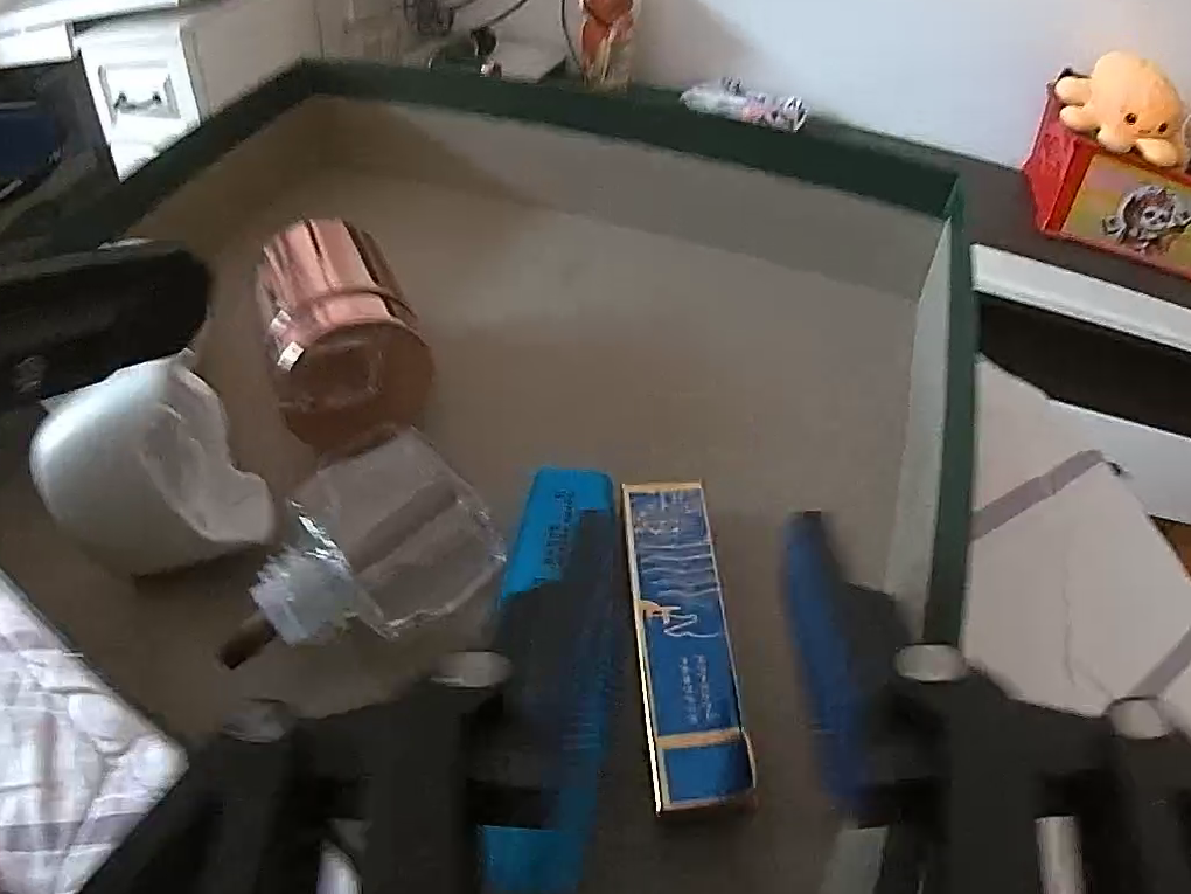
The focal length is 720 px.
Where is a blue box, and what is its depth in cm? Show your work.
Position in the image: (685, 658)
Endpoints: (637, 651), (729, 638)
Span in the image = sqrt((729 - 637)^2 + (651 - 638)^2) = 93 px
Physical span ≈ 1.9 cm
Distance = focal length * physical span / span in the image = 720 * 1.9 / 93 = 14.7 cm
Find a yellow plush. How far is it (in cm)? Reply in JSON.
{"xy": [1127, 99], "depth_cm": 79.6}
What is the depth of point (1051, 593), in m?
0.173
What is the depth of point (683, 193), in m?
0.262
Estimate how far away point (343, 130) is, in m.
0.282
